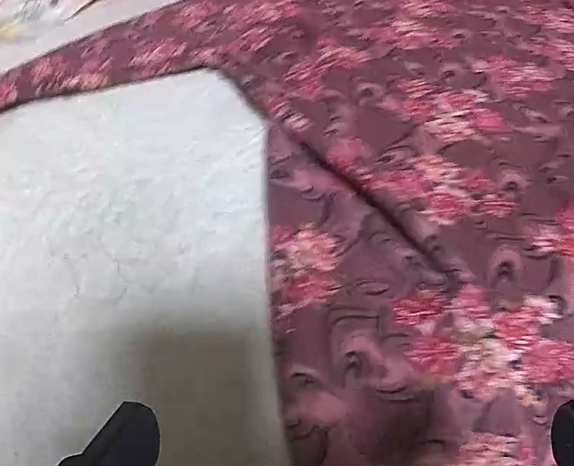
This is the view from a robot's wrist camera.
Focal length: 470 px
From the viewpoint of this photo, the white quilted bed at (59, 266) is 24.7 centimetres away.
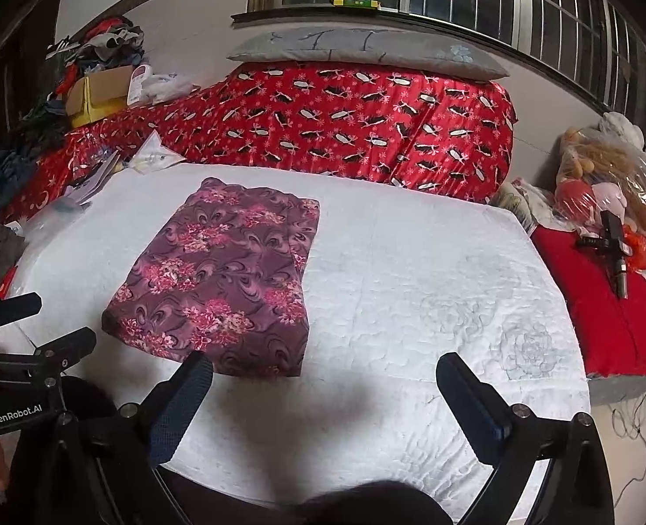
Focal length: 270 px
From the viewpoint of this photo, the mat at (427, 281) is 34.5 centimetres away.
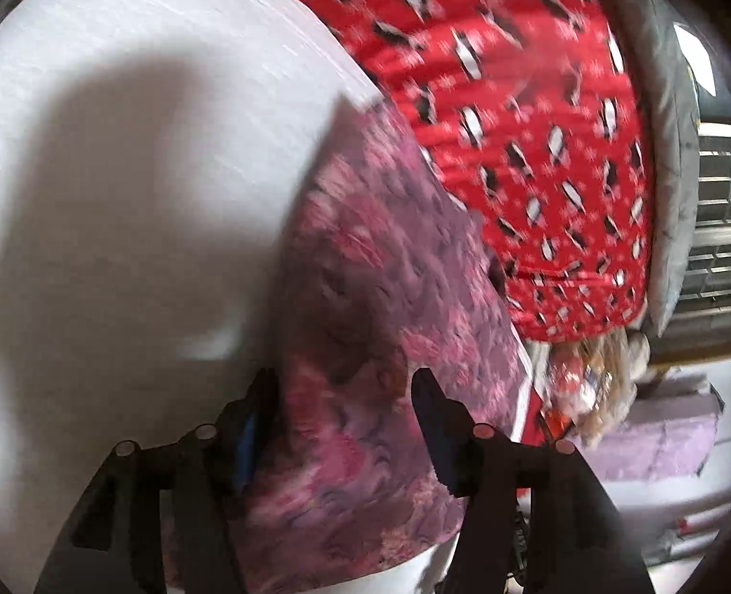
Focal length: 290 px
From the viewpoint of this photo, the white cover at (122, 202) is 7.4 centimetres away.
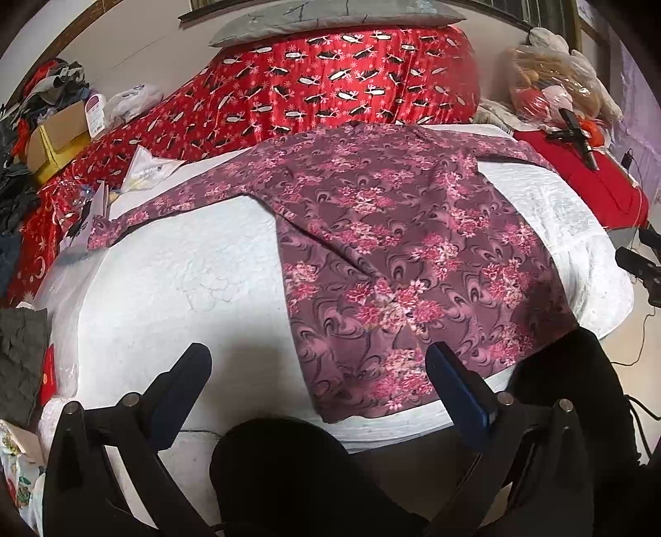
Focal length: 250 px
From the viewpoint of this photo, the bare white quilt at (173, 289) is 26.7 centimetres away.
